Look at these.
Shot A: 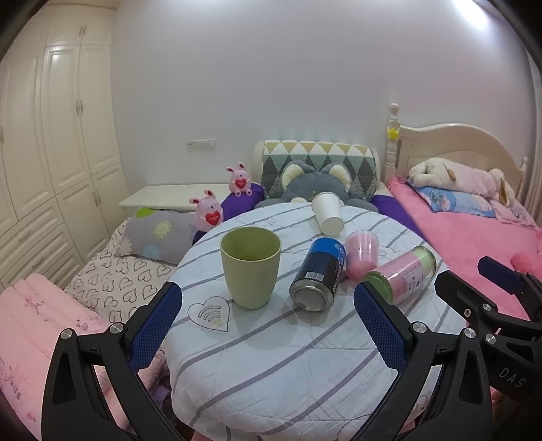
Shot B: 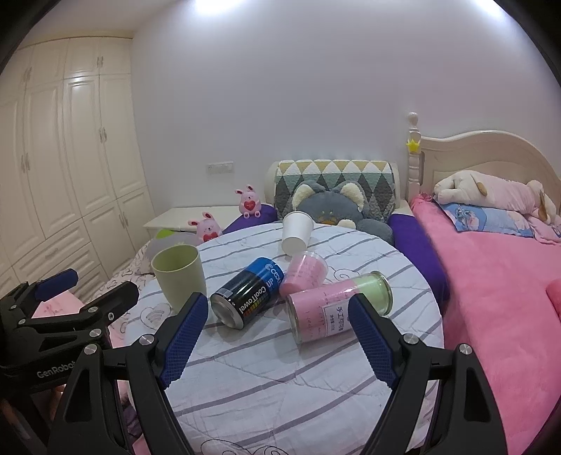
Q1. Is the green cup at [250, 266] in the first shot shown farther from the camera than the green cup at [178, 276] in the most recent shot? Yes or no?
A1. No

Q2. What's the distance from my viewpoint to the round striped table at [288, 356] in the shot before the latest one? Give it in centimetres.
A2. Roughly 21.6 cm

